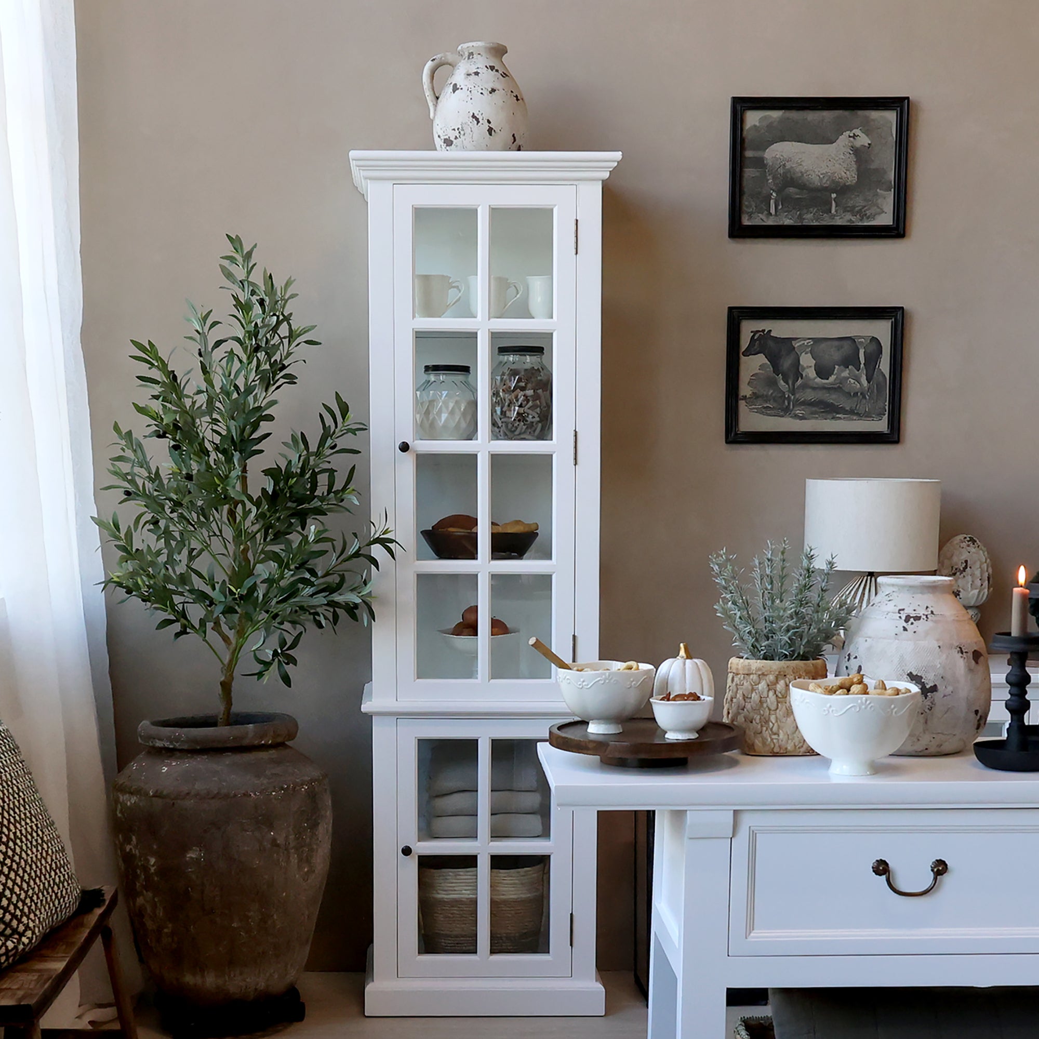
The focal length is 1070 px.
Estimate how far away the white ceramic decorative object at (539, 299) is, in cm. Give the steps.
Edges: (539, 275), (541, 319)
Real span ≈ 10.5 cm
Apparent span = sqrt((541 - 539)^2 + (319 - 275)^2) = 44 px
Distance = focal length * real span / apparent span = 1070 * 10.5 / 44 = 255.3 cm
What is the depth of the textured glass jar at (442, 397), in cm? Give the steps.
Edges: (445, 364), (445, 439)
Real span ≈ 18.5 cm
Apparent span = 439 - 364 = 75 px
Distance = focal length * real span / apparent span = 1070 * 18.5 / 75 = 263.9 cm
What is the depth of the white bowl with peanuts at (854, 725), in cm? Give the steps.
Edges: (790, 702), (920, 702)
Real span ≈ 16.7 cm
Apparent span = 920 - 790 = 130 px
Distance = focal length * real span / apparent span = 1070 * 16.7 / 130 = 137.5 cm
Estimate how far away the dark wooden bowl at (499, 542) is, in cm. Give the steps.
Edges: (420, 534), (537, 537)
Real span ≈ 28.6 cm
Apparent span = sqrt((537 - 420)^2 + (537 - 534)^2) = 117 px
Distance = focal length * real span / apparent span = 1070 * 28.6 / 117 = 261.6 cm
